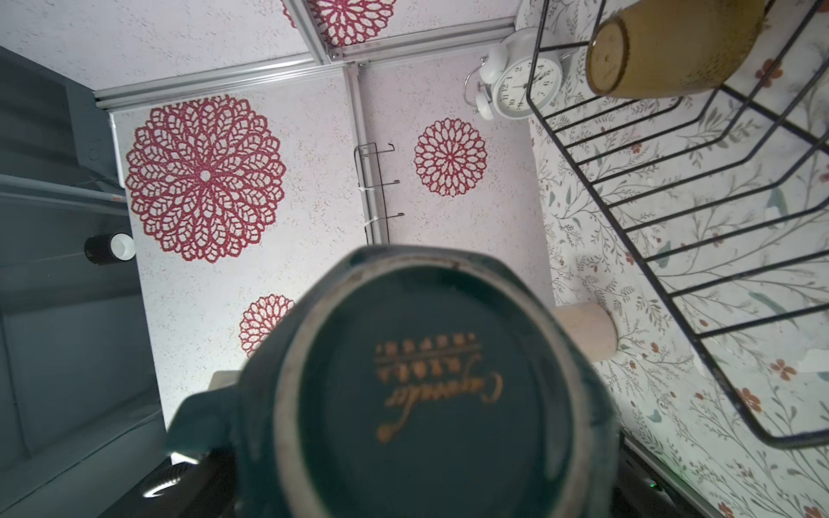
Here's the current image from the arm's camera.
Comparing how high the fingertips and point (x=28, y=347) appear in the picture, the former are lower.
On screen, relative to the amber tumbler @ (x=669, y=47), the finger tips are lower.
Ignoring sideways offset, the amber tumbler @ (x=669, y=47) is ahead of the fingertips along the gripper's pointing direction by 178 millimetres.
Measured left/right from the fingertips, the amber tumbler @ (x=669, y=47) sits 177 millimetres to the right.
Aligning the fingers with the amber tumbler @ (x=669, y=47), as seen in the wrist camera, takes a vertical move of 118 millimetres up.
